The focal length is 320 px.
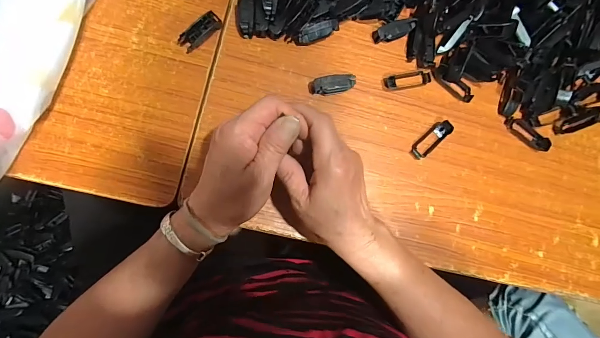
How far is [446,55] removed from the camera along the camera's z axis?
0.391 m

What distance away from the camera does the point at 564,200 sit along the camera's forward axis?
0.391m

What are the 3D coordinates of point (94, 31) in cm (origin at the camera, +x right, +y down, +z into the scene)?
(-22.1, -14.7, 34.3)

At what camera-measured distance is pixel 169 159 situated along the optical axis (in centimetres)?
33.9

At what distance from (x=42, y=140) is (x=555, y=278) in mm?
588

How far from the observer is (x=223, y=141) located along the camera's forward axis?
250 millimetres

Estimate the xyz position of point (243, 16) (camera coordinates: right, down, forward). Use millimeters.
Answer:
(-61, -167, 349)

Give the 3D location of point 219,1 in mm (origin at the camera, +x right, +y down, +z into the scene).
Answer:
(-91, -189, 361)

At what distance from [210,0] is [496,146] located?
0.377 meters

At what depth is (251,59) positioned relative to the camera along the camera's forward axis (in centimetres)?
36.1

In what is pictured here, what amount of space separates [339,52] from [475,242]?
0.890 feet

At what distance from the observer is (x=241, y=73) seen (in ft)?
1.174

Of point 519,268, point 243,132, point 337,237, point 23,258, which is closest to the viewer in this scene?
point 243,132

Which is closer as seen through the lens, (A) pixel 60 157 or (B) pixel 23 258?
(A) pixel 60 157

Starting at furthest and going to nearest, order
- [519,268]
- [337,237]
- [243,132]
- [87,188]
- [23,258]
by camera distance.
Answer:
[23,258], [519,268], [87,188], [337,237], [243,132]

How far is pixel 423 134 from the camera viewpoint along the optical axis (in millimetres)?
378

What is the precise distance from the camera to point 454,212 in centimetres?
37.2

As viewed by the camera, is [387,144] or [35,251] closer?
[387,144]

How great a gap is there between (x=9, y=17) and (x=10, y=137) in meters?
0.124

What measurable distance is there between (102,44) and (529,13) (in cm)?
48.5

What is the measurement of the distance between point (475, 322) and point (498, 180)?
173mm

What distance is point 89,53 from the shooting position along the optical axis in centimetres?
34.0

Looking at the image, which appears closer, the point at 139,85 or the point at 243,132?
the point at 243,132
